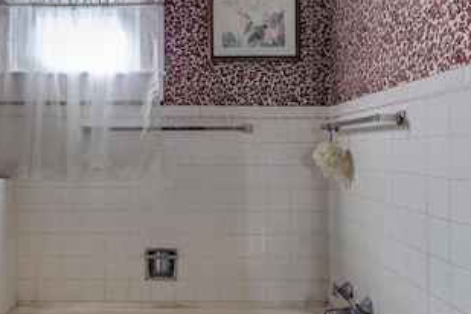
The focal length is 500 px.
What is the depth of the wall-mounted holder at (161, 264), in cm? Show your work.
Edges: (144, 264), (176, 264)
True size ≈ 16.3 cm
Size in pixels = 176 − 144 = 32 px
Distance from the camera = focal length × true size ÷ size in pixels = 500 × 16.3 ÷ 32 = 254.7 cm
